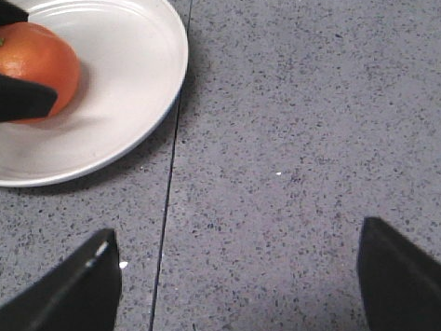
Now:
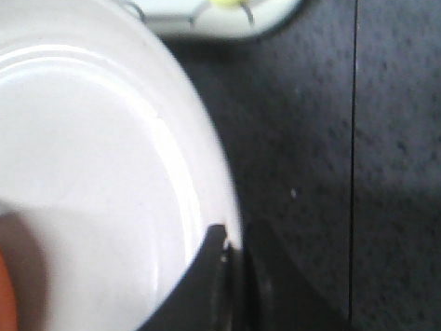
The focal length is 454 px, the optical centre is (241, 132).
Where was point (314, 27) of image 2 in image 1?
out of view
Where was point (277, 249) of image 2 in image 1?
on the gripper
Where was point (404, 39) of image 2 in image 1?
out of view
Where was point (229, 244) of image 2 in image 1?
on the gripper
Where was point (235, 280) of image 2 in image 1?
on the gripper
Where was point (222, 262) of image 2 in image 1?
on the gripper
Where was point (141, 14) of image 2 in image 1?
out of view
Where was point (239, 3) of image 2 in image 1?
out of view
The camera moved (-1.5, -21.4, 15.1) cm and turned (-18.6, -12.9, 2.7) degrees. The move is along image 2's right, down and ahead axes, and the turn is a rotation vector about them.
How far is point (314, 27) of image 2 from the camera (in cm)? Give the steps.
Same point in image 1: out of view, so can't triangulate
Estimated depth ~ 20.3 cm
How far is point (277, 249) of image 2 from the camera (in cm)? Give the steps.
Same point in image 1: it moves with the camera, so can't triangulate
Estimated depth ~ 9.7 cm
